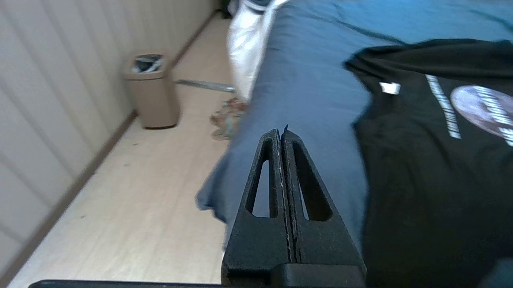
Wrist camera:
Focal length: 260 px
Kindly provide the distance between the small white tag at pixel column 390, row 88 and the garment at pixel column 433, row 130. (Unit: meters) 0.109 meters
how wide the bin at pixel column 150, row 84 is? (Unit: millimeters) 193 millimeters
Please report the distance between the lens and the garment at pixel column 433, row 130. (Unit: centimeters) 39.3 centimeters
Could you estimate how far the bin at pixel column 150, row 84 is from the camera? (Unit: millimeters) 1190 millimeters
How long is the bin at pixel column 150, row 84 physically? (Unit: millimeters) 372 millimeters
